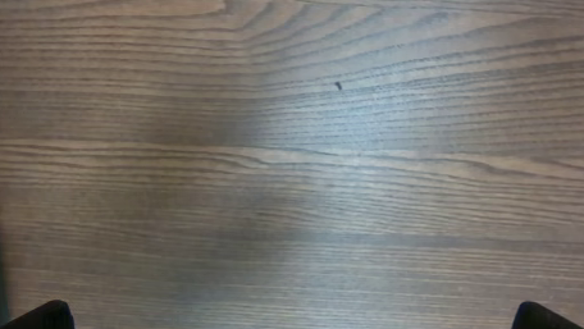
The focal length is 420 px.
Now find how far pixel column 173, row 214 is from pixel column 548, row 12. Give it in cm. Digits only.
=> 36.2
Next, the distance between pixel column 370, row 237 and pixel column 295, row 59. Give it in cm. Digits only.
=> 16.5
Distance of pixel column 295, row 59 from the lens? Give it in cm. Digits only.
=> 35.1
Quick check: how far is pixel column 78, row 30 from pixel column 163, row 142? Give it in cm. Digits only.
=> 11.6
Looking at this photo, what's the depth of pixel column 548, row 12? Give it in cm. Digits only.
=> 35.7
